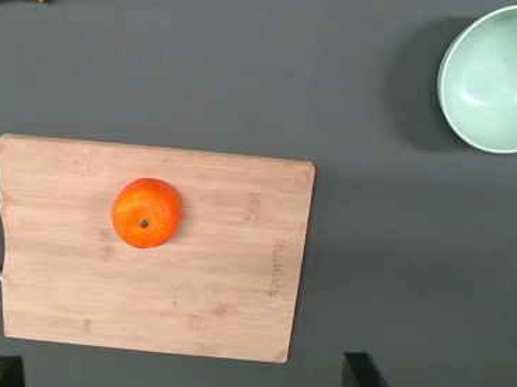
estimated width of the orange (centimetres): 6.9
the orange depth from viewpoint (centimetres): 52.2
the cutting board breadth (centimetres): 32.5
